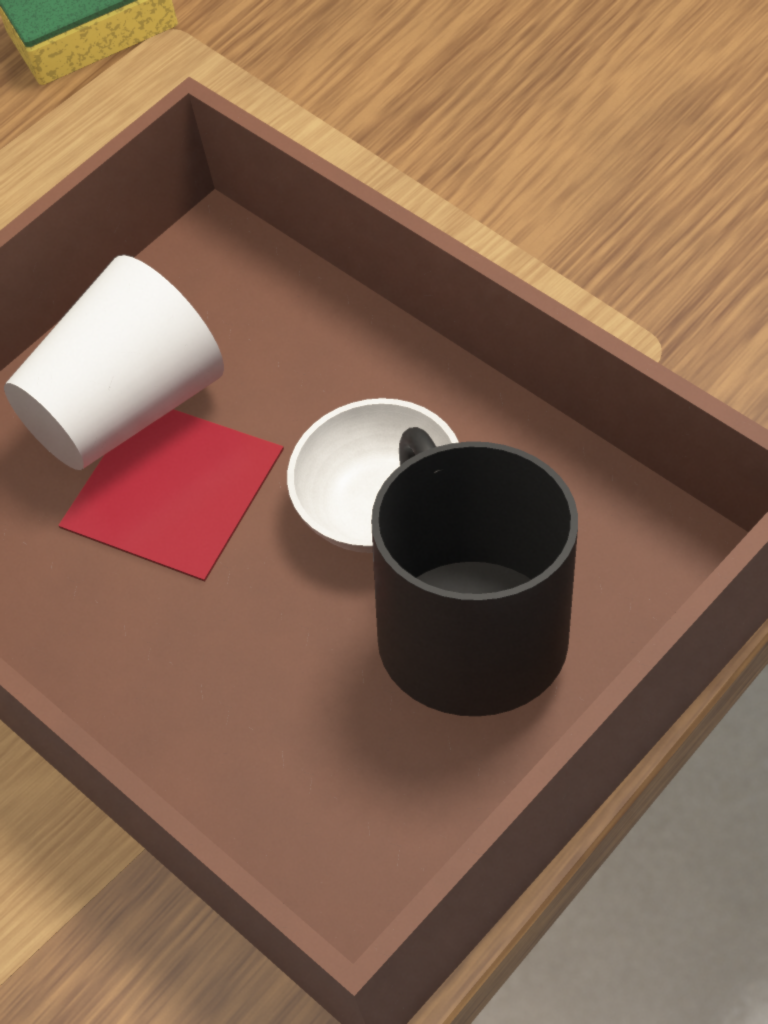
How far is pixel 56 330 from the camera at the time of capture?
0.89 metres

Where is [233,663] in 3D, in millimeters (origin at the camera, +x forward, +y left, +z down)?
(852, 69, 70)

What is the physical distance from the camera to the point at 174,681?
850 mm

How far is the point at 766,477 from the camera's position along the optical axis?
32.02 inches

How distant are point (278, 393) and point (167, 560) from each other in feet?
0.36

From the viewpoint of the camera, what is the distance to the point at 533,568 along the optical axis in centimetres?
83.1

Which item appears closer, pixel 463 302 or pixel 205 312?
pixel 463 302

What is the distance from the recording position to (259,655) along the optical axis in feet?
2.80

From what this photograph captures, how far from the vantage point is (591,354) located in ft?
2.78

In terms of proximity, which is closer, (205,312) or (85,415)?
(85,415)

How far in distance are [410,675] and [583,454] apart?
0.17 meters

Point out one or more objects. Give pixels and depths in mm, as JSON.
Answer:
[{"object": "cup", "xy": [113, 364], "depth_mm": 873}, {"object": "tile", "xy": [173, 492], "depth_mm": 906}]

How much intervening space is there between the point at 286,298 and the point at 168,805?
12.86 inches

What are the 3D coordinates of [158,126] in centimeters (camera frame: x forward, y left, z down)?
(95.3, 11.6, -19.8)

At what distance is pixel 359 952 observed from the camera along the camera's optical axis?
0.77 metres

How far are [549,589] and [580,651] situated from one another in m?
0.10

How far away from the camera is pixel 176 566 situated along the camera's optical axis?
0.88m

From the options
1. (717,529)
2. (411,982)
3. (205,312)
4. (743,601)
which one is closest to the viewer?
(411,982)
